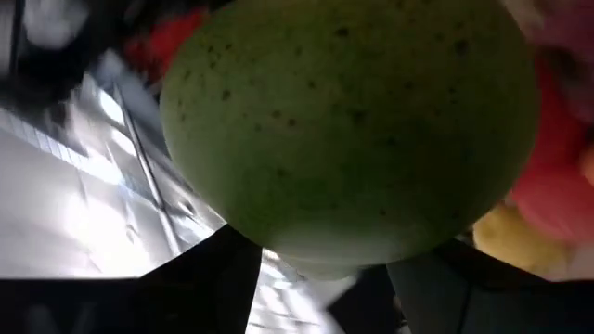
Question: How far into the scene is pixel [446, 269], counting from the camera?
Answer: The camera is 66mm from pixel [446, 269].

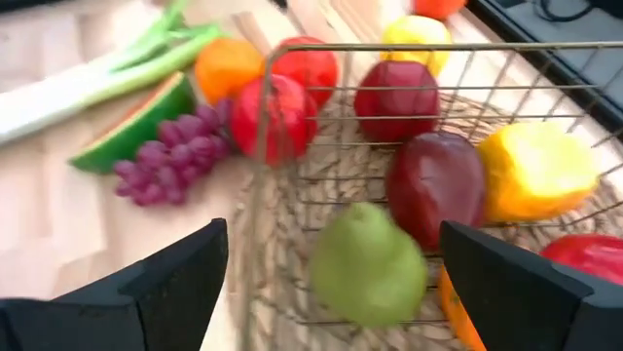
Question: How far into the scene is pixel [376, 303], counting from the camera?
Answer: The camera is 185mm from pixel [376, 303].

